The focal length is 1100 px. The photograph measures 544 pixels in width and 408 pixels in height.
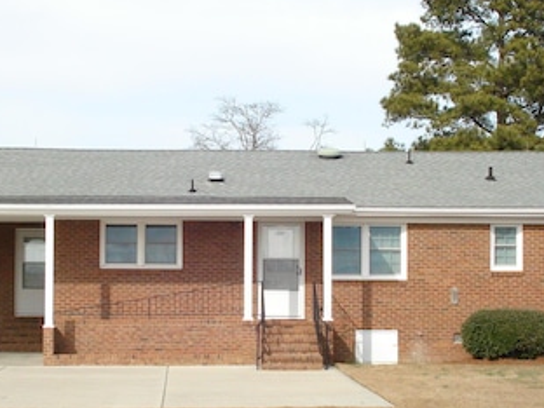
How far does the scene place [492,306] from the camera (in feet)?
70.3

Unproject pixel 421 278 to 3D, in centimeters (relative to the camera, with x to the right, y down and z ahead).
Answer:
(288, 144, 2133)

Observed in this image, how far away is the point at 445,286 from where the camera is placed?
69.9 feet

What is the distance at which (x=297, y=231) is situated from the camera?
70.3ft

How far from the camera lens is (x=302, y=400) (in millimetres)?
14499

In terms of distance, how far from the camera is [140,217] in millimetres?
20751

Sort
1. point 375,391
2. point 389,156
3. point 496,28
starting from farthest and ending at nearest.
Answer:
point 496,28, point 389,156, point 375,391

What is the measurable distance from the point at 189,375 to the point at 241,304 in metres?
3.58

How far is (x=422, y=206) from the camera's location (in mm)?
21092

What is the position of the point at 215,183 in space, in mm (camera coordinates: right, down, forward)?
(-1135, -398, 22003)

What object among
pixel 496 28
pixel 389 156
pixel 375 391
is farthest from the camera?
pixel 496 28

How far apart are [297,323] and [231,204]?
8.08 ft

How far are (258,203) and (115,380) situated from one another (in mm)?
4733

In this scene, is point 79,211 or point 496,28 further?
point 496,28

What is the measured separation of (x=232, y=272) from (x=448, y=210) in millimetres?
4303

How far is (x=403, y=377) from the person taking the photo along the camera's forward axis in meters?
17.5

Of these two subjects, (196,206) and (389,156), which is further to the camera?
(389,156)

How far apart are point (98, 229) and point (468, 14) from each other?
23.5 metres

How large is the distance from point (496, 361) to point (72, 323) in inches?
310

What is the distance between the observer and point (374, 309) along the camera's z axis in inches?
833

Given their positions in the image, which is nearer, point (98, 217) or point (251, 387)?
point (251, 387)

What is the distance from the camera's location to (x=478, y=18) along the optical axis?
4066 cm

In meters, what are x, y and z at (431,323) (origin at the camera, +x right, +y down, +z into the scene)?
(3.07, 2.30, 21.22)
